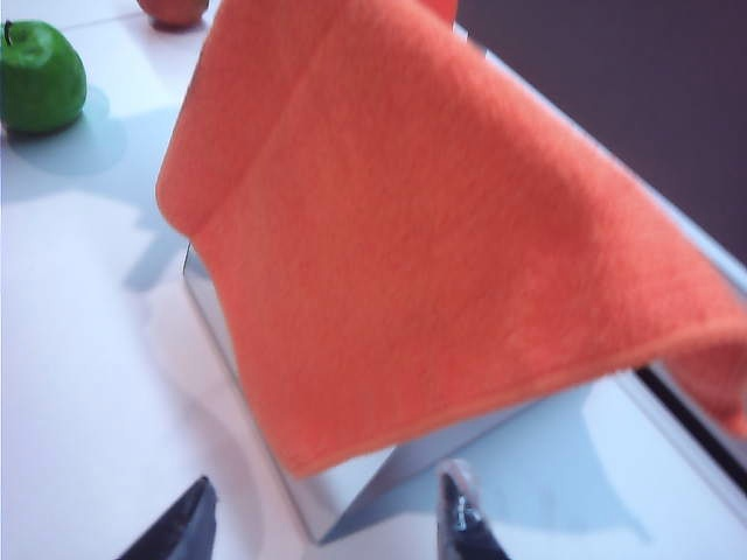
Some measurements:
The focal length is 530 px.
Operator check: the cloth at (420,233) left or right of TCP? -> right
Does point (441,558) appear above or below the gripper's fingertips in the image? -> below
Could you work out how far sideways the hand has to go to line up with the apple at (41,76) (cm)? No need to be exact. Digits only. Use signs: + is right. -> -25
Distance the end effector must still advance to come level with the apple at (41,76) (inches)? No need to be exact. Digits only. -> 13
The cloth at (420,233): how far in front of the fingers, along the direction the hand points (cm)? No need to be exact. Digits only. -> 10
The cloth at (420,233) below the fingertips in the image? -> no
